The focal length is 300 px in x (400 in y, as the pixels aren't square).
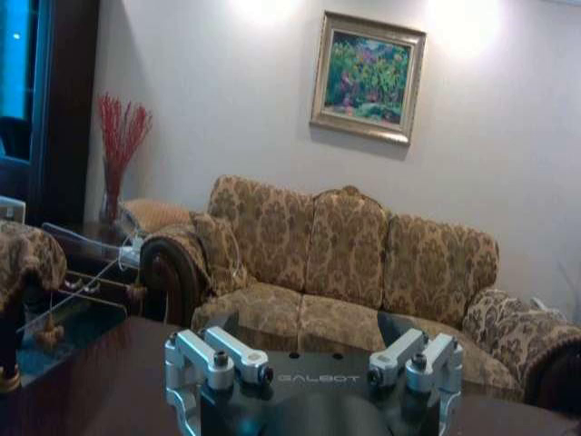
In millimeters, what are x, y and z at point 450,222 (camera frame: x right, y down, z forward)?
(1115, 23, 2071)

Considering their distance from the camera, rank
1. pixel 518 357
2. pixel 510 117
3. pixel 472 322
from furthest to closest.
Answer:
1. pixel 510 117
2. pixel 472 322
3. pixel 518 357

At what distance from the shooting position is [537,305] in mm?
2031

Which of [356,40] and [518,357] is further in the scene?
[356,40]

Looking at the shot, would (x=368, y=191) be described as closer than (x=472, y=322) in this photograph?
No

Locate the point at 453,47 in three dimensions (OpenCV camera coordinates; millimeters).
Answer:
(1237, -987, 2255)

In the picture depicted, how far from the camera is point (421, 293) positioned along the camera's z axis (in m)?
1.94

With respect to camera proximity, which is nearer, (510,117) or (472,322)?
(472,322)

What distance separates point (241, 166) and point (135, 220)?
833 mm

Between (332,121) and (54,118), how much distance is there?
2.06 m

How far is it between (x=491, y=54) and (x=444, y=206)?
3.074ft

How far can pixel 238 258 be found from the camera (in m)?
1.81

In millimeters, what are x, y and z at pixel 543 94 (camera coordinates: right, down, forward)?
(1904, -708, 2217)

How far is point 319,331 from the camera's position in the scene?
4.706ft

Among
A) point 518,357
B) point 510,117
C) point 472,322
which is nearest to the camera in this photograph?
point 518,357

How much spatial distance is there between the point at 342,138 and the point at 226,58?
105.0 centimetres

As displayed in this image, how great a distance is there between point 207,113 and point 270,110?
51.7 centimetres

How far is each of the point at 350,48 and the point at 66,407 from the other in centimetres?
230.8

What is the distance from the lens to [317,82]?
7.575ft

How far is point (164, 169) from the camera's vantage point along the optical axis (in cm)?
240.8

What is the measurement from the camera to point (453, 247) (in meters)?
1.99

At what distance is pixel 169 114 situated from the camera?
94.75 inches

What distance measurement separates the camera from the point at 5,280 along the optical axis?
37.84 inches
